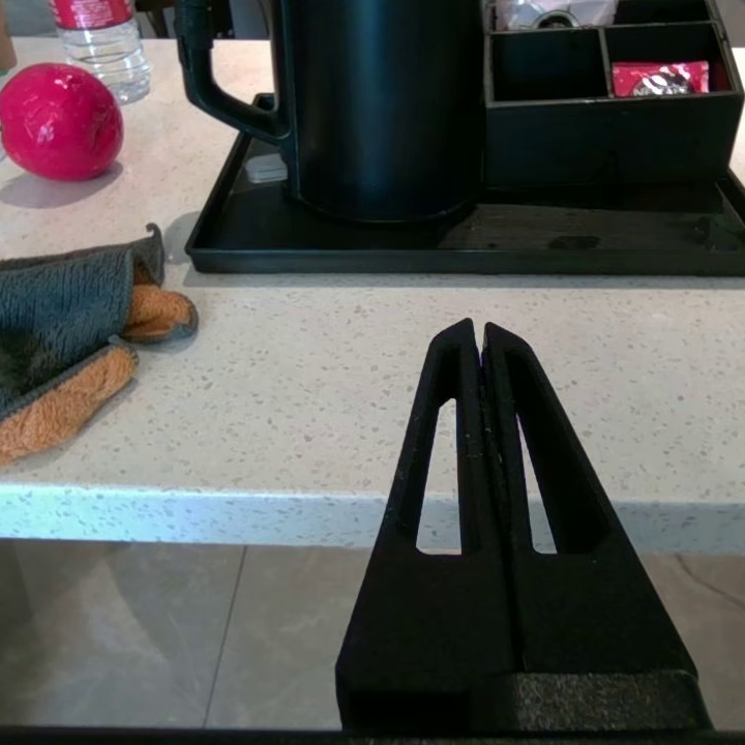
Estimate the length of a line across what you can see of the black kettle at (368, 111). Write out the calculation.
True span ≈ 17.2 cm
Endpoints: (205, 111), (482, 111)
Span in the image = 482 − 205 = 277 px
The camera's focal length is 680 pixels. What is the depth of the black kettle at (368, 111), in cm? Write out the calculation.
Distance = focal length × true span / span in the image = 680 × 17.2 / 277 = 42.2 cm
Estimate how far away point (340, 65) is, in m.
0.379
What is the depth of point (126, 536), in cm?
30.7
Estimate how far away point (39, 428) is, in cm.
29.8
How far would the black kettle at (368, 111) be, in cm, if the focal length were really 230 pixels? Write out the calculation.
Distance = focal length × true span / span in the image = 230 × 17.2 / 277 = 14.3 cm
